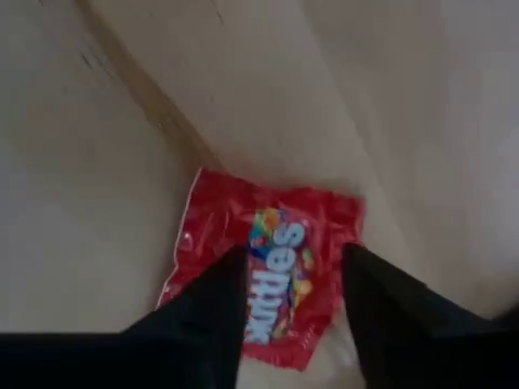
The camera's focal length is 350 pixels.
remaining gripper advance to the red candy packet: 1.4 cm
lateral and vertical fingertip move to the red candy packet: right by 0.2 cm and up by 0.4 cm
